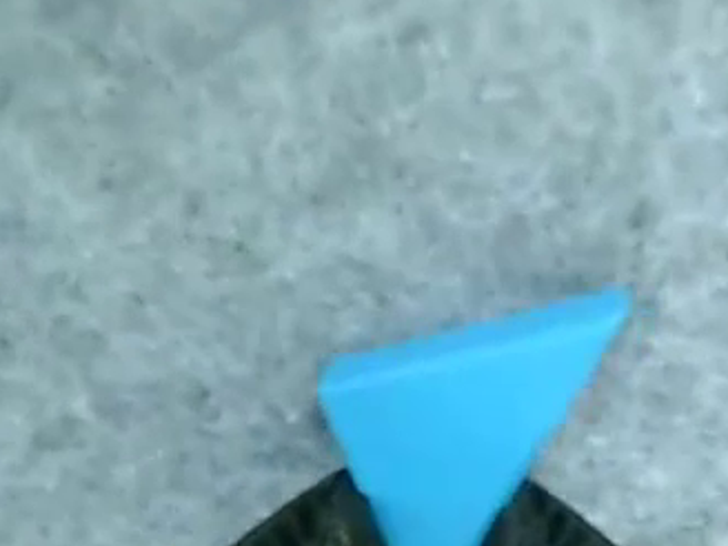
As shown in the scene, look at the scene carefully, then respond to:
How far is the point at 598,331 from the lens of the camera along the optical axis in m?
0.10

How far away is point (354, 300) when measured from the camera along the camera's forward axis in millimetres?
110

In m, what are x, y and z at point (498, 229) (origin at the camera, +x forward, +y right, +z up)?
(0.105, 0.014, 0.005)

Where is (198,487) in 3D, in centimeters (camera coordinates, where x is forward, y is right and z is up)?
(12.1, -1.9, -2.5)

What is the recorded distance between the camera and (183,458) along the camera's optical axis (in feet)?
0.39

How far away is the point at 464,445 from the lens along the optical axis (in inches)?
4.11

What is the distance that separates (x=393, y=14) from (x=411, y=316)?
3.2 cm

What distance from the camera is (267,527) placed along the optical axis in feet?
0.35

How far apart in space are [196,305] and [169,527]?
0.03m

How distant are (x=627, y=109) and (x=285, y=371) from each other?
4.7 centimetres

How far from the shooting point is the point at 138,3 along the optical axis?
0.10 metres

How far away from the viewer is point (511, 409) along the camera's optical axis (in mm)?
102

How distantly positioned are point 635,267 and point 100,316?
0.06m

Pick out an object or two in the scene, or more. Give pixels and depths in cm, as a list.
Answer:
- light blue triangle (462, 418): 10.3 cm

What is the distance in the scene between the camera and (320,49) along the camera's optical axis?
10.2cm
